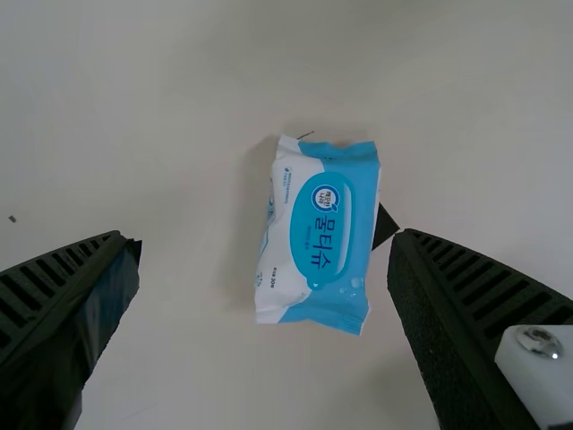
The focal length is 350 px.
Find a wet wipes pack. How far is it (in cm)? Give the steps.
Location: (323, 193)
Opposite edges: (309, 319), (325, 142)
Apparent size = sqrt((325 - 309)^2 + (319 - 142)^2) = 178 px
Physical size: about 13.7 cm
Distance from the camera = focal length * physical size / apparent size = 350 * 13.7 / 178 = 26.9 cm
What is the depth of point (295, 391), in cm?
28.3
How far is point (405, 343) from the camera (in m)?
0.29
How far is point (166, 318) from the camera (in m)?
0.28
